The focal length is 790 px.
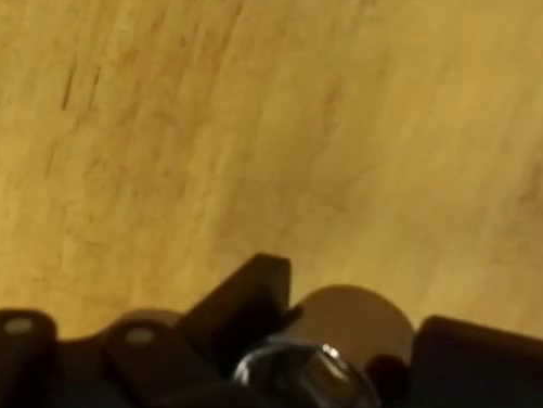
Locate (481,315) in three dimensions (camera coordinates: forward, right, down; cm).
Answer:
(22.5, 5.7, 3.0)

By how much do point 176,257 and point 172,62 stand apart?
5.2 cm

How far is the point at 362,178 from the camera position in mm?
212

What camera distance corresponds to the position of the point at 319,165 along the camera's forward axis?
0.210 metres

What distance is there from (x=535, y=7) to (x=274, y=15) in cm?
6.4

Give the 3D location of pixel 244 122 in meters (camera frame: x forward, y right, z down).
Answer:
(0.205, -0.007, -0.021)

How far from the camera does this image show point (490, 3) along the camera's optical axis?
20.2 centimetres

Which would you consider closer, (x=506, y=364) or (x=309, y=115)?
(x=506, y=364)

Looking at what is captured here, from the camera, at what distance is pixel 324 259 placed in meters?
0.217

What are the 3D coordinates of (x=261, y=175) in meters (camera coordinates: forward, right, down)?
(0.209, -0.003, -0.008)

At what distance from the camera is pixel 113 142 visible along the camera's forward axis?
20.3cm

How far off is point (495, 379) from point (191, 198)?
0.116 metres

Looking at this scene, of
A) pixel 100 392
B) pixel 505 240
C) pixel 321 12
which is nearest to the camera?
pixel 100 392

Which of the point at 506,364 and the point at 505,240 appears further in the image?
the point at 505,240

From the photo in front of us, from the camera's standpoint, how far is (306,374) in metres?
0.105

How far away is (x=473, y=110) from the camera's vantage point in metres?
0.209

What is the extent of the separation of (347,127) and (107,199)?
6.5 centimetres

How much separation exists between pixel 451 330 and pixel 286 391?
0.039 metres

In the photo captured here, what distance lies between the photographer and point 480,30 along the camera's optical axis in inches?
8.01

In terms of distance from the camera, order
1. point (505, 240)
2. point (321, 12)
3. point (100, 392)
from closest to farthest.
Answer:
point (100, 392), point (321, 12), point (505, 240)

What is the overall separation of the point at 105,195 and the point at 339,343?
9.9 cm

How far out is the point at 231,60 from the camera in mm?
200

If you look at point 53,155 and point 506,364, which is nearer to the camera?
point 506,364
